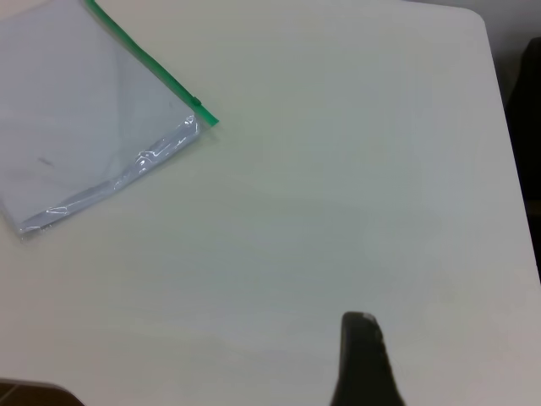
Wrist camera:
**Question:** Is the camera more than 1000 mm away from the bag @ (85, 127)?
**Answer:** no

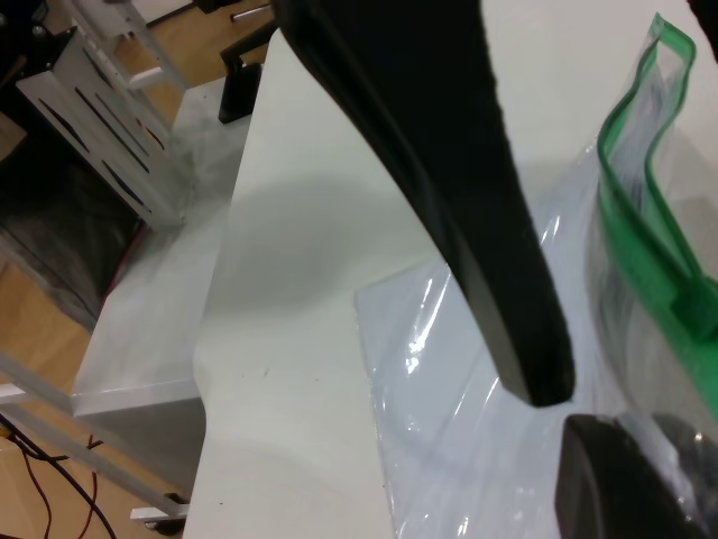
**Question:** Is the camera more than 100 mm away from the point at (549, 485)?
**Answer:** yes

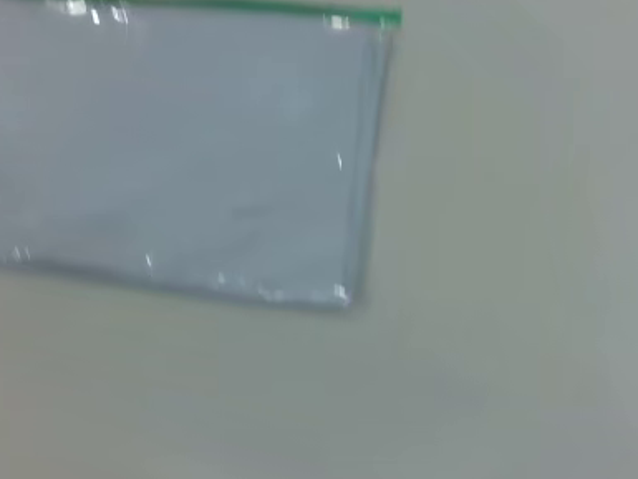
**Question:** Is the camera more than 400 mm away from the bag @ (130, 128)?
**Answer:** yes

